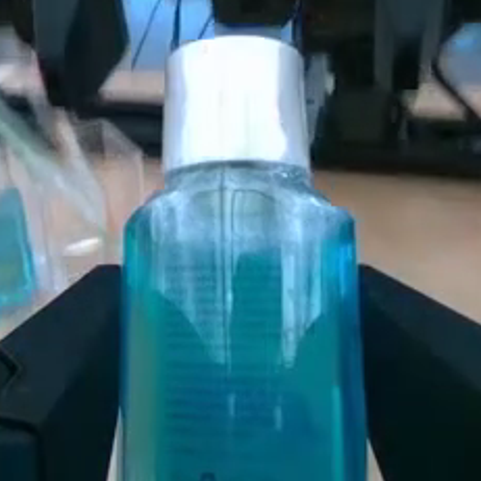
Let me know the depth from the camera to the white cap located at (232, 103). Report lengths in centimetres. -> 10 cm
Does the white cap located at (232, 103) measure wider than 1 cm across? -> yes
